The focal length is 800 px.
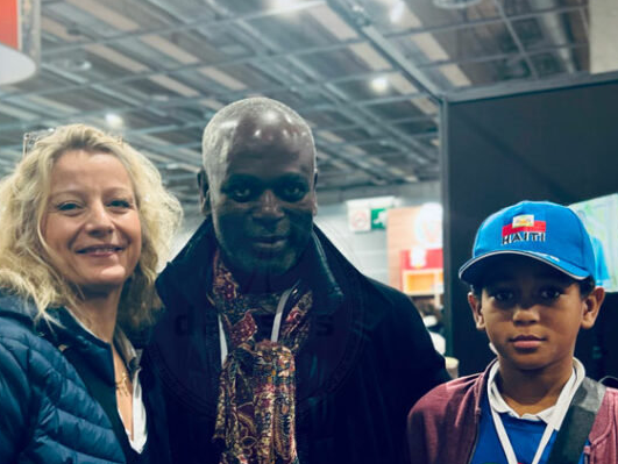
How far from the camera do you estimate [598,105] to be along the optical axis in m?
3.21

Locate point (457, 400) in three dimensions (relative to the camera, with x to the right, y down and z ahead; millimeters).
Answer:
(316, 360, 1697)

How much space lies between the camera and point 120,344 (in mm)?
1706

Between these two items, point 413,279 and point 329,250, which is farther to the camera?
point 413,279

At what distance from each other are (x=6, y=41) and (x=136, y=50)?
4474mm

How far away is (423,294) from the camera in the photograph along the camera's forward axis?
12.3 m

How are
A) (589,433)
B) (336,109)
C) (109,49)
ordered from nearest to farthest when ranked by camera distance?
1. (589,433)
2. (109,49)
3. (336,109)

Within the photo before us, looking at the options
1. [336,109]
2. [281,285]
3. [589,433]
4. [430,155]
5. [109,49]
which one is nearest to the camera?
[589,433]

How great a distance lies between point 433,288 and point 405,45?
5.59 metres

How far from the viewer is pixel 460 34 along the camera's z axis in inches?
389

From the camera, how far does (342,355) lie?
1.92m

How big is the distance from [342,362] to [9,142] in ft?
43.8

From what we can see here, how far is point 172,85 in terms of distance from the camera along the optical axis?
11.5 metres

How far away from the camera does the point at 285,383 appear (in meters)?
1.80

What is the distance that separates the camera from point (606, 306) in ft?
10.2

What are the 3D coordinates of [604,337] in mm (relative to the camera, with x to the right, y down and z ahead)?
(1123, 409, 3105)

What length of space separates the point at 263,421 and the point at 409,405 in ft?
1.36

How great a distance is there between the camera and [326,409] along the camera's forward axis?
1.84 meters

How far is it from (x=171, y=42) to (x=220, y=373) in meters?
8.52

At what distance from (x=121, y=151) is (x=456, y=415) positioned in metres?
0.91

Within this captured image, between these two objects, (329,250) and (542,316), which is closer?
(542,316)

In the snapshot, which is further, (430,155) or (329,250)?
(430,155)

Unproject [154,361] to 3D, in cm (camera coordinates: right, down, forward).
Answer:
(-36, 30, 181)
